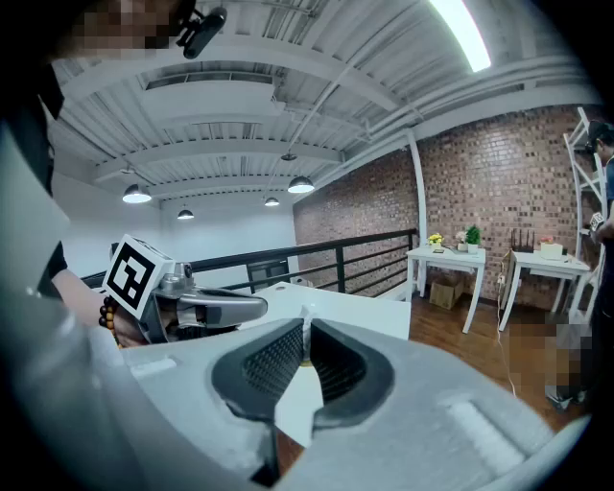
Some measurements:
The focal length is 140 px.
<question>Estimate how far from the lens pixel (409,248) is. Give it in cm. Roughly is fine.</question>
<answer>195 cm</answer>
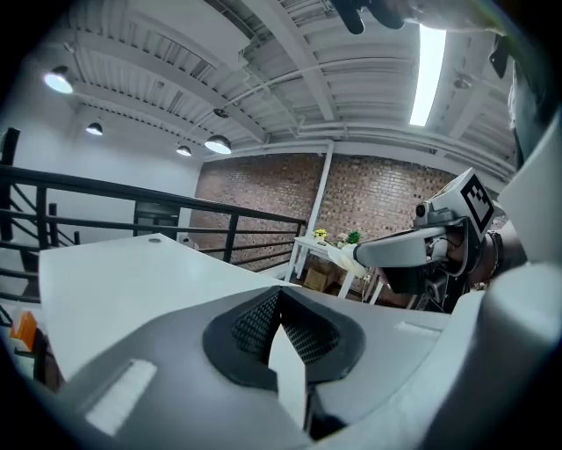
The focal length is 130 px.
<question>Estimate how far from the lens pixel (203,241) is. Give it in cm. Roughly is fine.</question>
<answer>419 cm</answer>
